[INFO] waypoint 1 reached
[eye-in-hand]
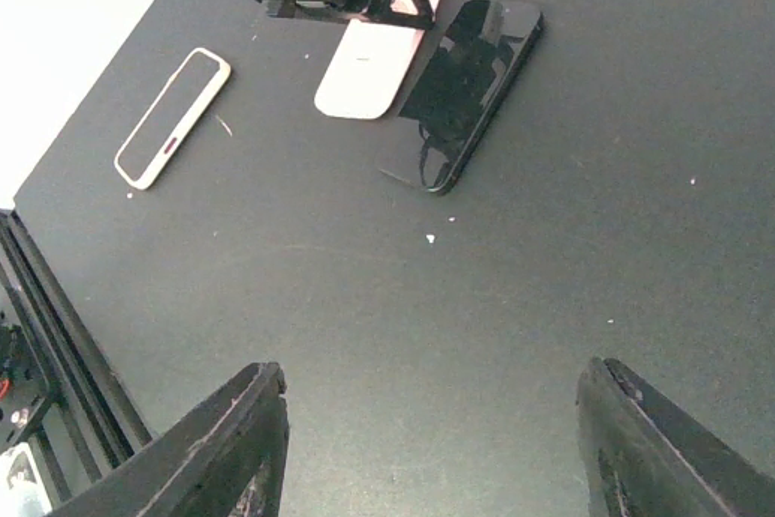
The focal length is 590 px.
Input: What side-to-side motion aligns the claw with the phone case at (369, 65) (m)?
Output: left 0.047m
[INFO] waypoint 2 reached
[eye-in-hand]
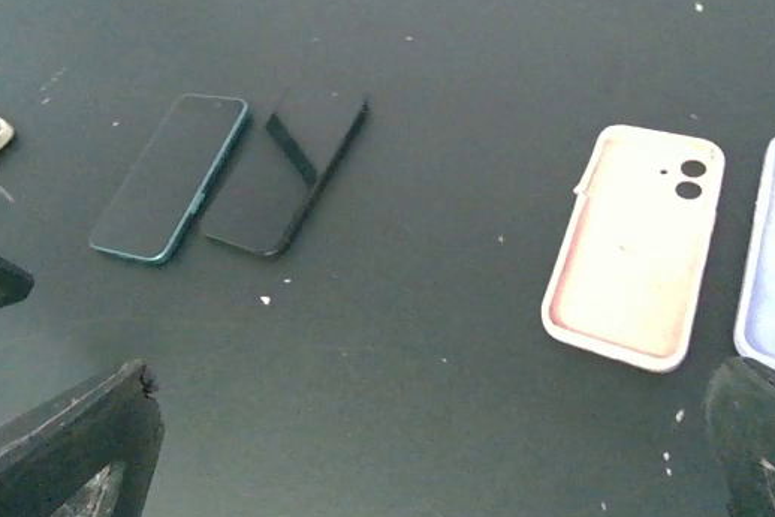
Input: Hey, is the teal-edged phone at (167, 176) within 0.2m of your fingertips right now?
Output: no
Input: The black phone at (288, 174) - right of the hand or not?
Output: no
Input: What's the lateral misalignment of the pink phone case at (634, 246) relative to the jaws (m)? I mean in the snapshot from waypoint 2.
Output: right 0.122m
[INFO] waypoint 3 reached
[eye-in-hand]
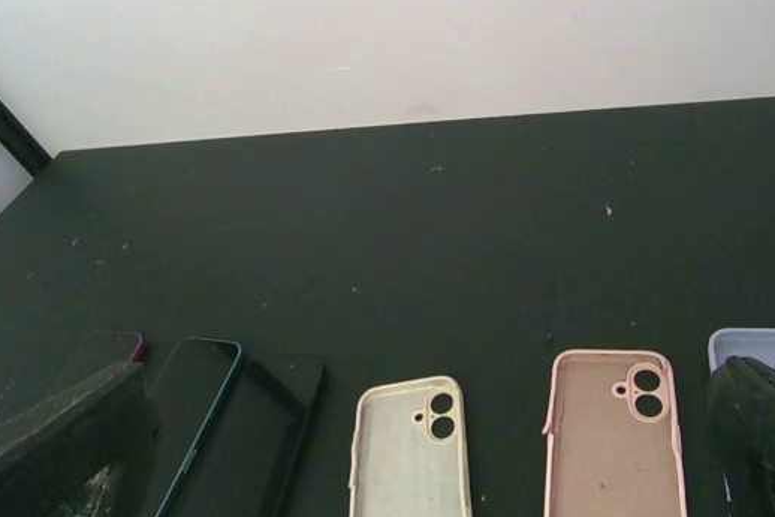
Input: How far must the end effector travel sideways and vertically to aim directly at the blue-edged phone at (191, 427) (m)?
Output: left 0.179m, down 0.286m
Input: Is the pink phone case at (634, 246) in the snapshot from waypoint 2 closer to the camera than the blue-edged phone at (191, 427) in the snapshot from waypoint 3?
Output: yes
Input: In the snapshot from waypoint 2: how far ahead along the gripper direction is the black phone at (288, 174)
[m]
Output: 0.309m
